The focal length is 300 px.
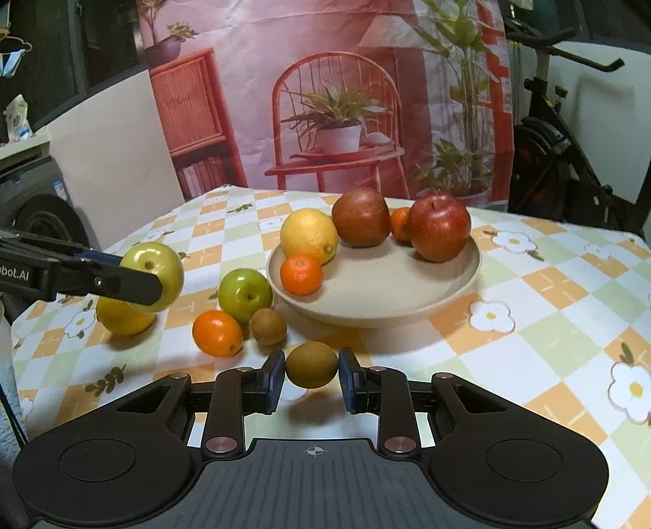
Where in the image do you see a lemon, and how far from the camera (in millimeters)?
(122, 320), 240 millimeters

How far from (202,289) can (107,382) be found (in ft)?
0.474

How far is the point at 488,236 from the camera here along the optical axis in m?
0.307

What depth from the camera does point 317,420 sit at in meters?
0.167

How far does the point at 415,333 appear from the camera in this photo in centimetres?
21.1

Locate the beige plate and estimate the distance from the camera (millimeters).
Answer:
(407,301), 236 millimeters

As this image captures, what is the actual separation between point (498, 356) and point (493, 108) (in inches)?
43.84

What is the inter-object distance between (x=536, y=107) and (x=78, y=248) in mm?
1391

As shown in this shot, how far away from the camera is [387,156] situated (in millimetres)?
922

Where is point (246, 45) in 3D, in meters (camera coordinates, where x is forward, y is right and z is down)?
(0.661, -0.189, -0.689)

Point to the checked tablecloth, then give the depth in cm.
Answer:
(549, 309), 19.4 cm

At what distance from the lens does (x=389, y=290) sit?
9.97 inches

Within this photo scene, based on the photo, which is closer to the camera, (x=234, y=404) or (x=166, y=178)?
(x=234, y=404)

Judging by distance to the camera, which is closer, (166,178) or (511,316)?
(511,316)

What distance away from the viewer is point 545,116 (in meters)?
0.768

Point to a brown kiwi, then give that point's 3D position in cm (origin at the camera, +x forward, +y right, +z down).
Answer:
[311,364], at (13.9, 0.0, 3.7)

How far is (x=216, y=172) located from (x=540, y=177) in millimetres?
1201

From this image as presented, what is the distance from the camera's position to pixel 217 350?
0.688ft

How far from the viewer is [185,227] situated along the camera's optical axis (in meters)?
0.495

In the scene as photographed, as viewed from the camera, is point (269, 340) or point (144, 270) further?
point (269, 340)

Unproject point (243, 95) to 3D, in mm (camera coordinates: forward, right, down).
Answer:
(748, -201, -551)

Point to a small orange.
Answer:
(401, 224)

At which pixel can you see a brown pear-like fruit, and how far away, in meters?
(361, 217), 0.284 meters
